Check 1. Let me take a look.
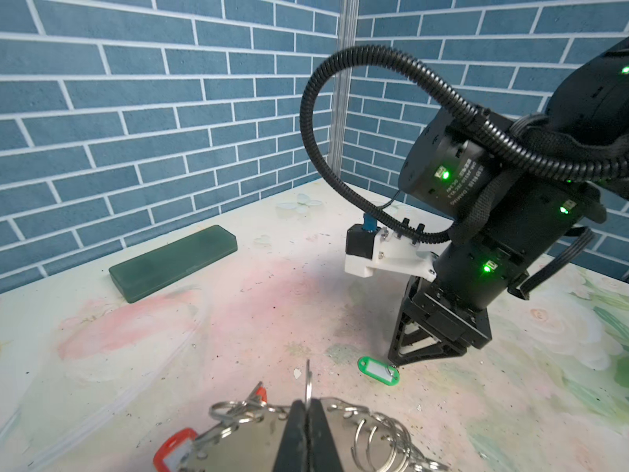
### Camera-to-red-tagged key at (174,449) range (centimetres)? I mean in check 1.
approx. 22.8 centimetres

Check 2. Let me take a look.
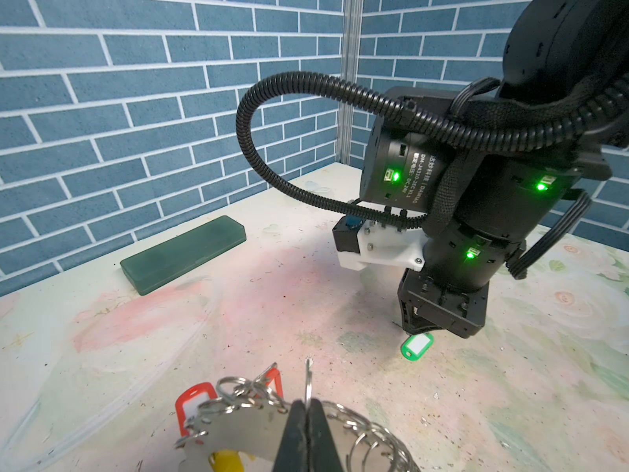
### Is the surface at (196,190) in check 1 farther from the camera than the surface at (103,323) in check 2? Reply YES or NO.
YES

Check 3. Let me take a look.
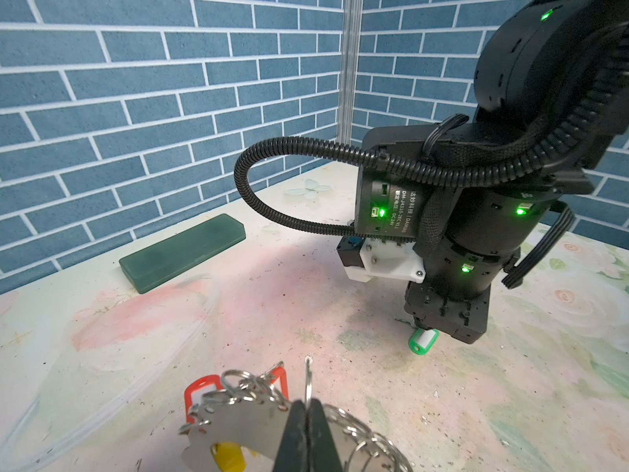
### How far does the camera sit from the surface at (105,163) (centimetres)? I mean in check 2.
approx. 44.7 centimetres

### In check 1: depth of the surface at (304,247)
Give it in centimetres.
approx. 52.7 centimetres

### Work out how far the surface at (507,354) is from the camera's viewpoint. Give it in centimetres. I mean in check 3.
approx. 31.3 centimetres

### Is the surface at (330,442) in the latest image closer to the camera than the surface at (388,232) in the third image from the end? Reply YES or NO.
YES

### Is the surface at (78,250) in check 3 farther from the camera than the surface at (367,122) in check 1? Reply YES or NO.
NO

